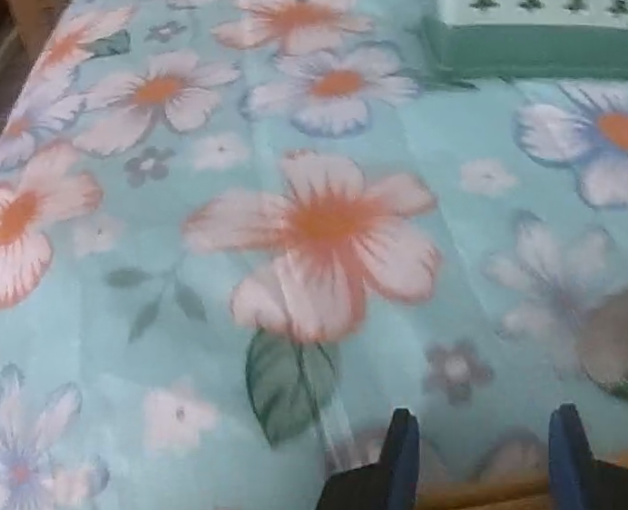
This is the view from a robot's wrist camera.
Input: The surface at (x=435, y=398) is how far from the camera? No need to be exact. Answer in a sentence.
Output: The camera is 0.12 meters from the surface at (x=435, y=398).
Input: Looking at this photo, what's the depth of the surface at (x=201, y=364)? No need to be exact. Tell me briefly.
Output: 0.13 meters or so.
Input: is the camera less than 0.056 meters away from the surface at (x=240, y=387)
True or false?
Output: False.
